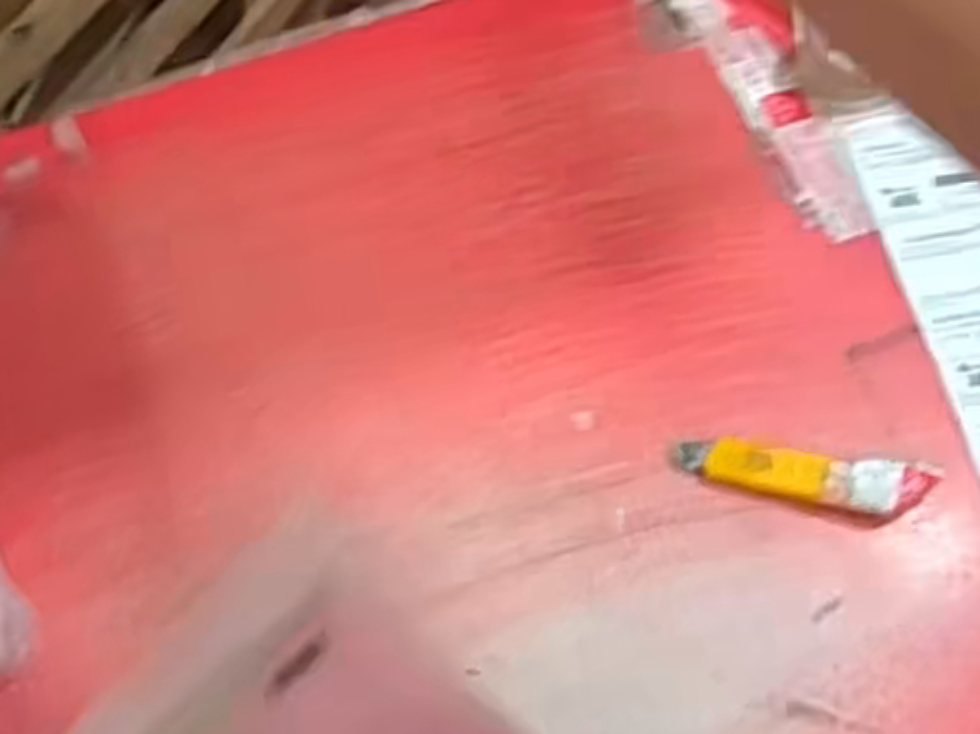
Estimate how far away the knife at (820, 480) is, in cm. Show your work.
Opposite edges: (671, 459), (926, 494)
Actual size across the view ≈ 16.9 cm
Apparent size = √((926 - 671)² + (494 - 459)²) = 257 px
Focal length ≈ 1300 px
Distance from the camera = focal length · actual size / apparent size = 1300 · 16.9 / 257 = 85.5 cm
